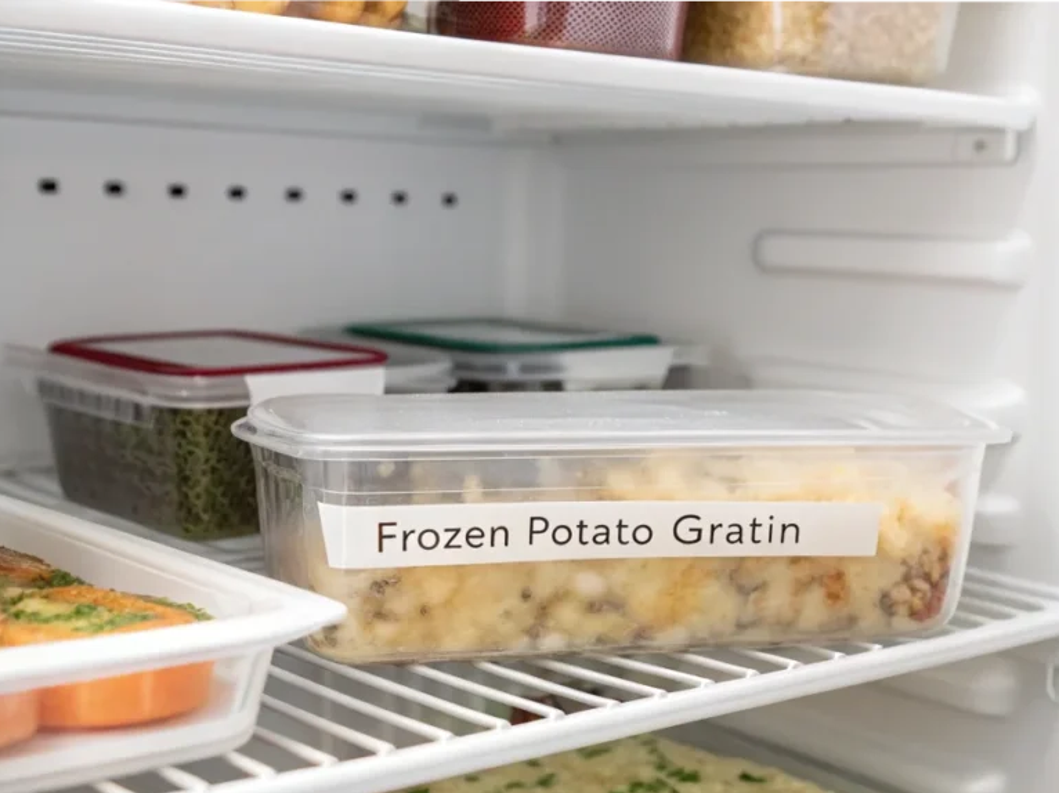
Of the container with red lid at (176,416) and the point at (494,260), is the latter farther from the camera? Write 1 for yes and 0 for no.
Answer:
1
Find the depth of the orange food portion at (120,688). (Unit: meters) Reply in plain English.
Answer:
Close to 0.638 m.
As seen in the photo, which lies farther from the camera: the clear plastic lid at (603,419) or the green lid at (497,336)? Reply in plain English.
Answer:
The green lid is further.
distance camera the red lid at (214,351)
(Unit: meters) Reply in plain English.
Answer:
Approximately 0.864 m.
